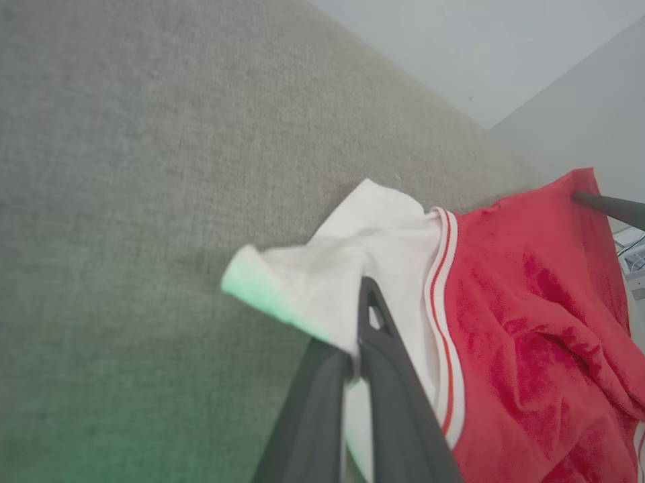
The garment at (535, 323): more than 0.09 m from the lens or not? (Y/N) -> Y.
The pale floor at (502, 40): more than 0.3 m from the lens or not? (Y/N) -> Y.
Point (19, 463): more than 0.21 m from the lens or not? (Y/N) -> N.
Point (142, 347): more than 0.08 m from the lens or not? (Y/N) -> Y.
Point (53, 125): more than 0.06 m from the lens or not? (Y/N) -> Y.
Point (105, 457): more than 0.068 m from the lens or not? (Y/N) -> Y.
